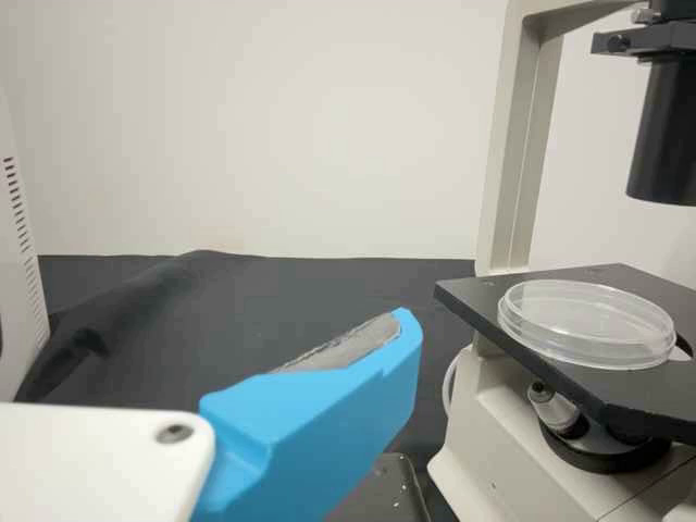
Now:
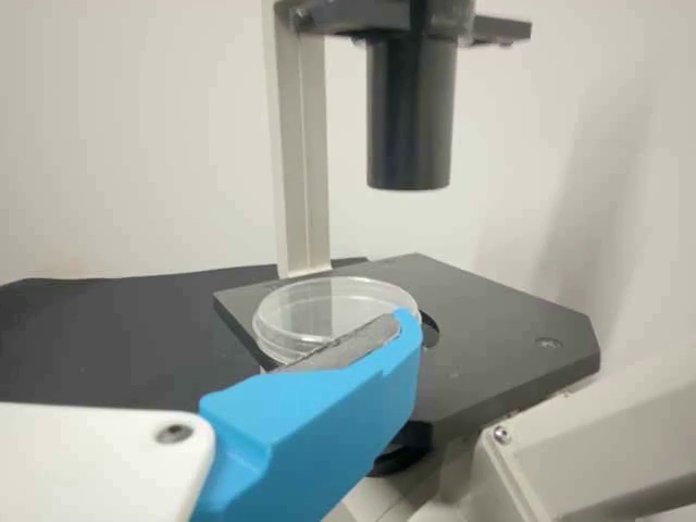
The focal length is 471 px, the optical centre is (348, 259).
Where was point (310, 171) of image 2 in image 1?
[525, 175]
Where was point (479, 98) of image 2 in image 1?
hidden
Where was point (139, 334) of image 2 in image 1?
[302, 310]
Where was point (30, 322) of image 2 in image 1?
[210, 288]
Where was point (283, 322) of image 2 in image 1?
[526, 316]
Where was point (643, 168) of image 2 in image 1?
out of view
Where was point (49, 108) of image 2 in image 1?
[236, 102]
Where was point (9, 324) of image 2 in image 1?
[193, 288]
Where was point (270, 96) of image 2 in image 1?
[499, 103]
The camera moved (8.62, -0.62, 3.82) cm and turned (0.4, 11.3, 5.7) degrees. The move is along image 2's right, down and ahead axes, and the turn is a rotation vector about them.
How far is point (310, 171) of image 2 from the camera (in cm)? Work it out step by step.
Same point in image 1: (525, 175)
Lens distortion: small
Without the rotation = (525, 175) rotated by (-0.4, -11.3, -5.7) degrees = (417, 171)
Parallax in x = 417 - 310 = 107 px
Pixels from centre = 417 - 348 = 69 px
Depth = (focal length * move right - pixels from centre * move ahead) / parallax = (471 * 8.62 - 69 * 3.82) / 107 = (4060.02 - 263.58) / 107 = 3796.44 / 107 = 35.5 cm
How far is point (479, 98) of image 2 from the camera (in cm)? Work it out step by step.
Same point in image 1: hidden, so can't triangulate
Depth by eye ≈ 62.2 cm
